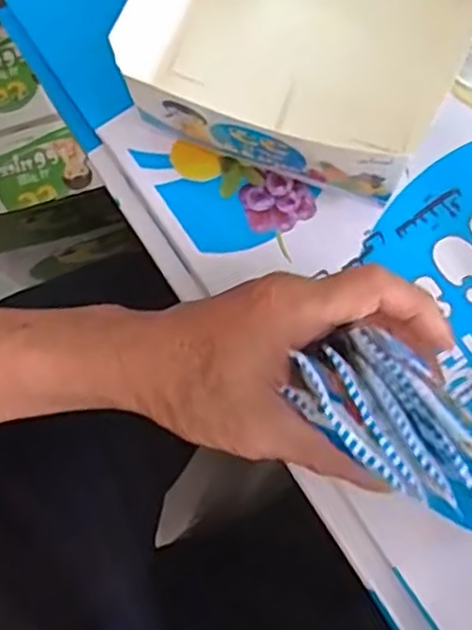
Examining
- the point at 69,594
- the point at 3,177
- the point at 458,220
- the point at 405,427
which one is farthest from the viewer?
the point at 3,177

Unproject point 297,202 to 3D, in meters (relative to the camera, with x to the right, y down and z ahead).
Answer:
(0.034, -0.063, 0.381)

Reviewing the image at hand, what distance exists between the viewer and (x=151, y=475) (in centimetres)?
48.4

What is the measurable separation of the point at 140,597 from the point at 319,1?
0.380 metres

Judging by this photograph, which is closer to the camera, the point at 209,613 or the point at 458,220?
the point at 458,220

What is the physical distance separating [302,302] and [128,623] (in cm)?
27.7

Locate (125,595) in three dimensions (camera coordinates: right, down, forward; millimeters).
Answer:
(-71, 176, 471)

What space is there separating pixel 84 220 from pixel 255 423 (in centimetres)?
32.6

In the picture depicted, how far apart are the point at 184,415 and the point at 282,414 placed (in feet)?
0.145

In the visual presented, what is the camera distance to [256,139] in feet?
1.067

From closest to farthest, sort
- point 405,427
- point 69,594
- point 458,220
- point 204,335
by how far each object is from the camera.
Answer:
point 405,427 → point 204,335 → point 458,220 → point 69,594

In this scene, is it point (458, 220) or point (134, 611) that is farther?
point (134, 611)

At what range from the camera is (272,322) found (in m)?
0.299

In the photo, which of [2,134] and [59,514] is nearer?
[59,514]

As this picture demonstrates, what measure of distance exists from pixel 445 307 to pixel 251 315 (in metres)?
0.128

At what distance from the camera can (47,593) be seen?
0.460 m

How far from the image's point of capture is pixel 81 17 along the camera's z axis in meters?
0.407

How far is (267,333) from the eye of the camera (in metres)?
0.299

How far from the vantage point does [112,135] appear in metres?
0.380

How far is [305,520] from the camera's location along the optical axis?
1.597 ft

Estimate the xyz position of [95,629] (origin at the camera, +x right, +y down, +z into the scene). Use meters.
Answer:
(-0.087, 0.192, 0.463)

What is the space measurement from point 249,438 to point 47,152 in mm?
420

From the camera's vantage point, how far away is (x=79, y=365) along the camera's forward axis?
1.040 feet
